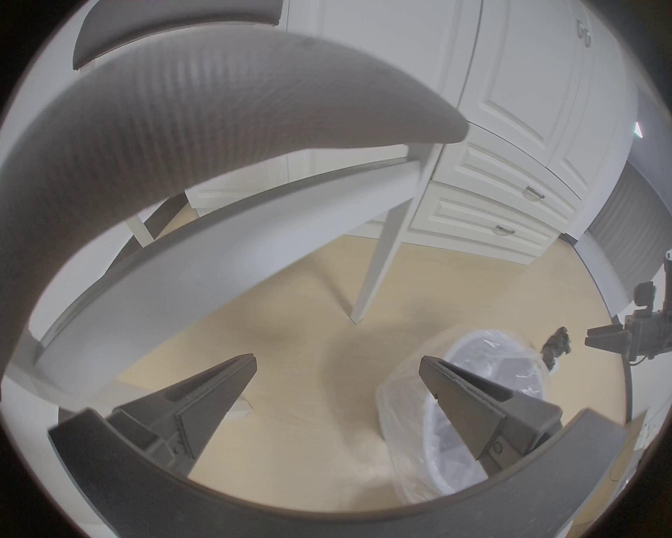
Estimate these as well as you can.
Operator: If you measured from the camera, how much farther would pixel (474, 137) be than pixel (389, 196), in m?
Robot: About 0.182m.
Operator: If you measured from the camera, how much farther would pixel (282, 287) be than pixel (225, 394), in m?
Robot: About 0.436m.
